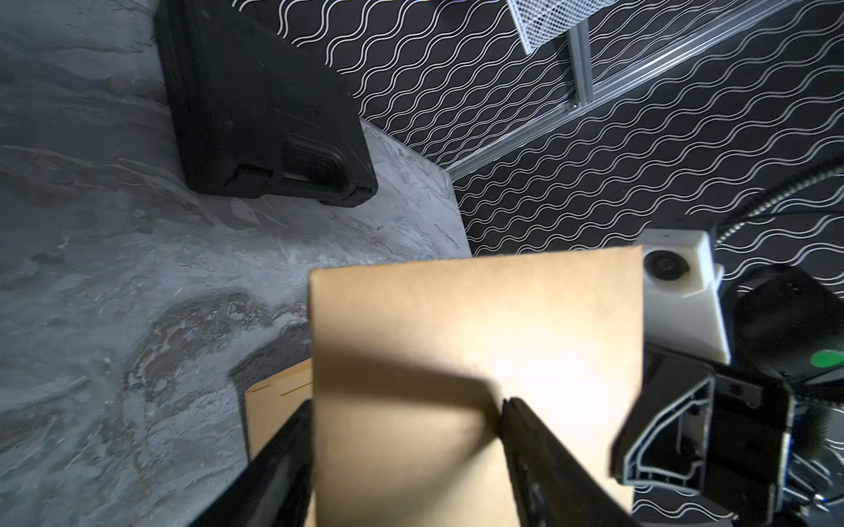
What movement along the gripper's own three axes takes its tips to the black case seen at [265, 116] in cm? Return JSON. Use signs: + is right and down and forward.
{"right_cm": -15.2, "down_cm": -6.6, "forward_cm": 26.2}
